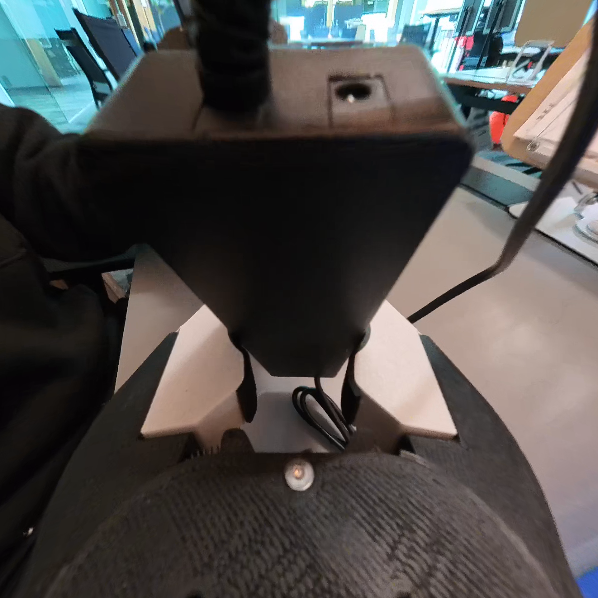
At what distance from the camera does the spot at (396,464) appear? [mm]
Approximately 51 millimeters.
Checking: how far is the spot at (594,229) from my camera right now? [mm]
Approximately 361 millimeters.
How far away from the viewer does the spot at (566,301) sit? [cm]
Approximately 28.2 centimeters.
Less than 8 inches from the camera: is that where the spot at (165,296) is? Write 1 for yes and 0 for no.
0
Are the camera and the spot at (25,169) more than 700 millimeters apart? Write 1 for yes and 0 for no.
0
